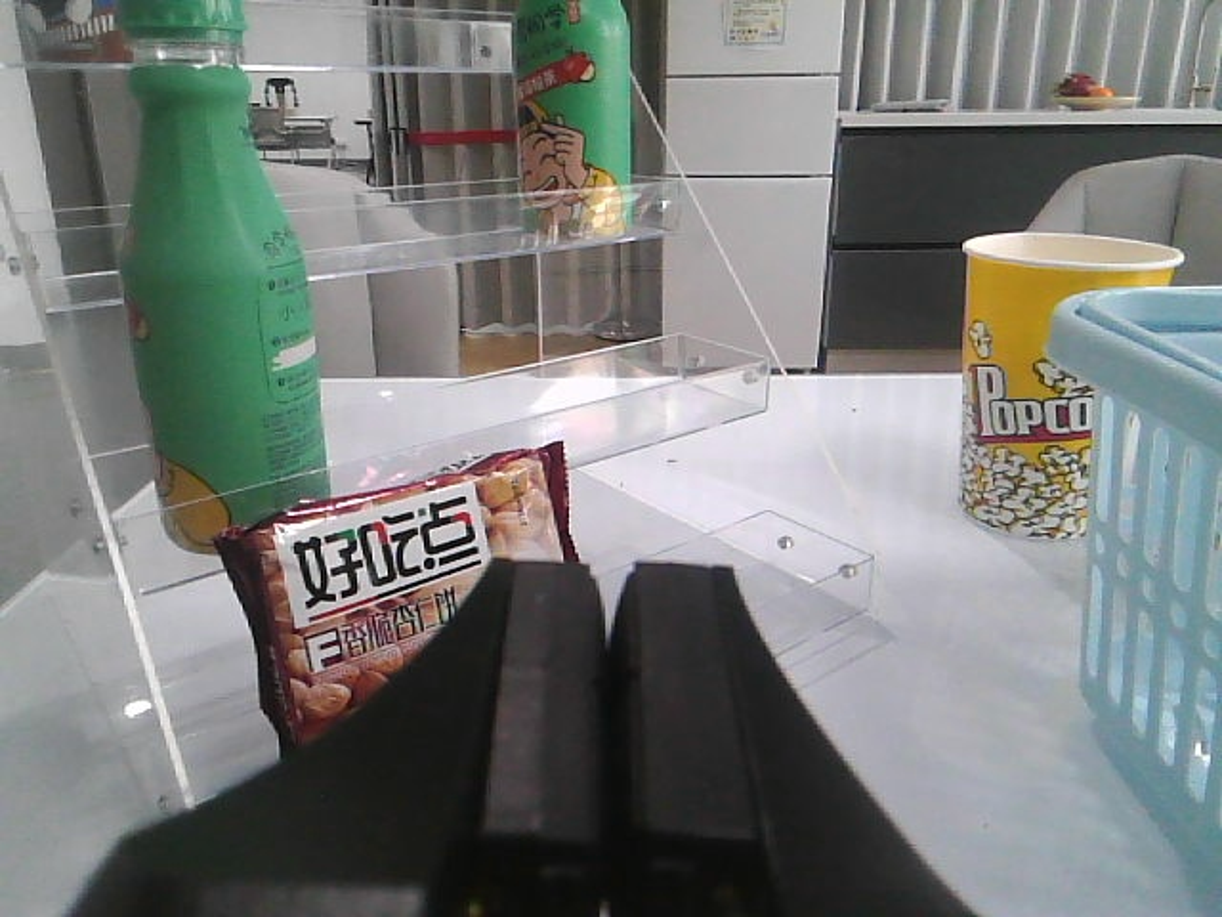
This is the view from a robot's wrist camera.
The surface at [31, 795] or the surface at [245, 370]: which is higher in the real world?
The surface at [245, 370].
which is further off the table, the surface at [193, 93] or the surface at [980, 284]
The surface at [193, 93].
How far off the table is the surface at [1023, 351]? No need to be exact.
123 mm.
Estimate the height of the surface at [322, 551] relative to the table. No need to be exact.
116 mm.
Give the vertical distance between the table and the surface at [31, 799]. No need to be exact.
0 mm.
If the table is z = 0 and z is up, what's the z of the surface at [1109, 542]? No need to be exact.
96 mm.
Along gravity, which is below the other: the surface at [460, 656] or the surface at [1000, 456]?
The surface at [1000, 456].
